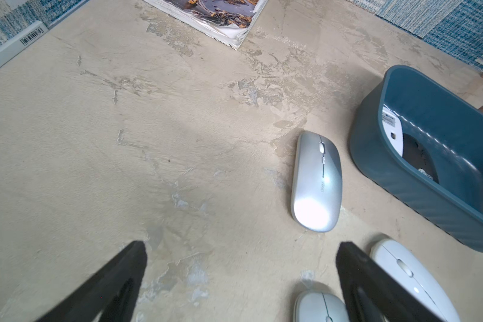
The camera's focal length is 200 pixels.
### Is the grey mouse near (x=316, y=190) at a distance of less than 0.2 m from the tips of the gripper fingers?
Yes

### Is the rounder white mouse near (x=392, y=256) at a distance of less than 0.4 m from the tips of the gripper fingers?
Yes

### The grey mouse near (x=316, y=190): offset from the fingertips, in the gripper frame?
0.075 m right, then 0.052 m down, then 0.100 m forward

